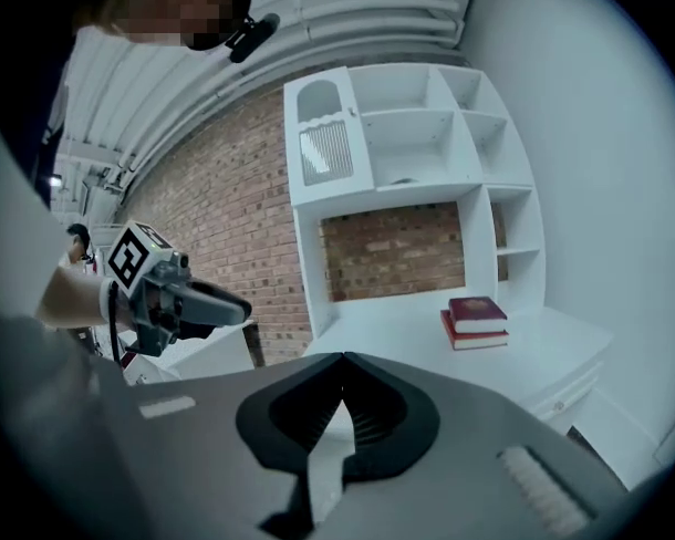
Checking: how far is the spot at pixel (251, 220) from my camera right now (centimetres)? About 96.1 centimetres.
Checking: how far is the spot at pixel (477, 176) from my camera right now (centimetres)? About 44.4 centimetres.
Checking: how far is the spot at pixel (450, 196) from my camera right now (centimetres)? About 59.3 centimetres.
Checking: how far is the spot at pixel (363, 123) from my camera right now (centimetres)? About 52.6 centimetres.
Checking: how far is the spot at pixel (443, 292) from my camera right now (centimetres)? About 71.3 centimetres.
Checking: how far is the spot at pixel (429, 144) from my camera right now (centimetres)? About 64.5 centimetres.
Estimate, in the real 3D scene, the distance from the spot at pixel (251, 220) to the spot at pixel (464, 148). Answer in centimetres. About 115.2 centimetres.
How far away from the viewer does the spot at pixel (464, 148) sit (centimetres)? About 46.0 centimetres.
